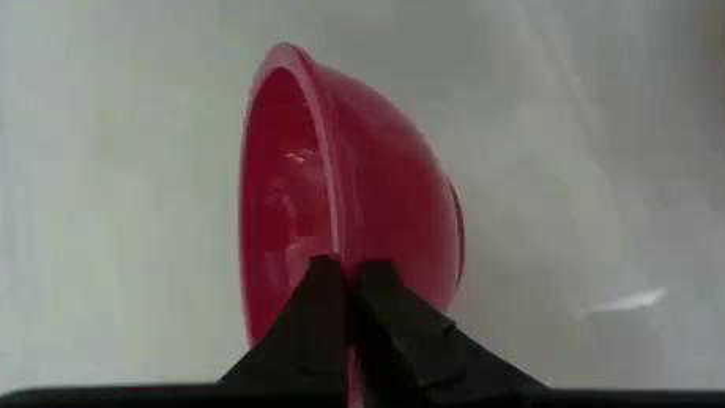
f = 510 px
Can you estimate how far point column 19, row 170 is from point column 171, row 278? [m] 0.132 metres
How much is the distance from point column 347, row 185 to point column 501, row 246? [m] 0.124 metres
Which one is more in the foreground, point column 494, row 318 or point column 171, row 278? point column 494, row 318
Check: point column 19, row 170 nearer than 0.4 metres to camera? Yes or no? yes
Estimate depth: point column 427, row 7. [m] 0.244 metres
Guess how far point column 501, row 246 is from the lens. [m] 0.217 metres
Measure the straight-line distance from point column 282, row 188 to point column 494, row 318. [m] 0.101 metres
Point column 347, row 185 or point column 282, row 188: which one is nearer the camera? point column 347, row 185
